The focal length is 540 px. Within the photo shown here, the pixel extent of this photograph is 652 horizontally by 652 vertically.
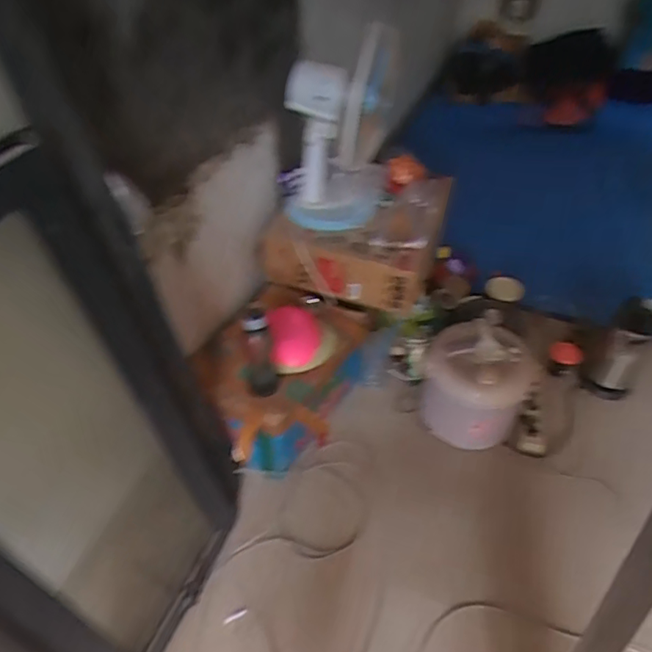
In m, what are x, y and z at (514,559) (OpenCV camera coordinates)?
(0.433, 0.538, 1.232)

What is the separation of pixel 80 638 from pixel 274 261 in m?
0.897

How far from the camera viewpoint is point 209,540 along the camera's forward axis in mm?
1148

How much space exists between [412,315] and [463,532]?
0.558 m

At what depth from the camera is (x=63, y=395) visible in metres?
0.897

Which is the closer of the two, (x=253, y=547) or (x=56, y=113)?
(x=56, y=113)

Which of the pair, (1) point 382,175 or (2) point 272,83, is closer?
(2) point 272,83

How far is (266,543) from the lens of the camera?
3.930ft

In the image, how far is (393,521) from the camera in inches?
50.51

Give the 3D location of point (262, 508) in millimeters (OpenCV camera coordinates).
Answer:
(-147, 421, 1236)

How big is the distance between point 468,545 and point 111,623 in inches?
31.15

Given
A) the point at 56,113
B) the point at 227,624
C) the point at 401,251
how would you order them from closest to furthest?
the point at 56,113 → the point at 227,624 → the point at 401,251

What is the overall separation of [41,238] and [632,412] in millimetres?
1455

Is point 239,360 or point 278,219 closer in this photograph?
point 239,360

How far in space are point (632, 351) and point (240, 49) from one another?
3.847 ft

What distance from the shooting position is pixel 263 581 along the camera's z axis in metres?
1.148

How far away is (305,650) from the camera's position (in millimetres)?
1074

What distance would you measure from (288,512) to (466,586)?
43.2cm

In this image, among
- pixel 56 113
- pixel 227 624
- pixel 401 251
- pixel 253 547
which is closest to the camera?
pixel 56 113

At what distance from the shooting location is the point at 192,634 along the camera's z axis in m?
1.063

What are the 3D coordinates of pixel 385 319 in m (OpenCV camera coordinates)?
(0.161, -0.019, 1.440)

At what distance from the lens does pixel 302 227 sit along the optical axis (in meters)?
1.386

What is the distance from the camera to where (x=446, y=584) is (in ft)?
3.967
